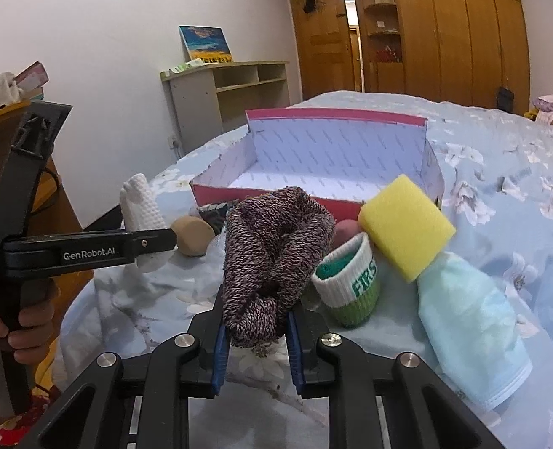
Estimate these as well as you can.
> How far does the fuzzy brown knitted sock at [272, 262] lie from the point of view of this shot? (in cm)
10.9cm.
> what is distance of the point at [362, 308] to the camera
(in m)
Estimated at 0.170m.
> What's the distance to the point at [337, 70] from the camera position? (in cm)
282.3cm.
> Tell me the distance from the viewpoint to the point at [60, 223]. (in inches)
It's about 35.6in away.
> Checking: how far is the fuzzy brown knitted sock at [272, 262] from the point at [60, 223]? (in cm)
About 127.9cm.
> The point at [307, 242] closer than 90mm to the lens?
no
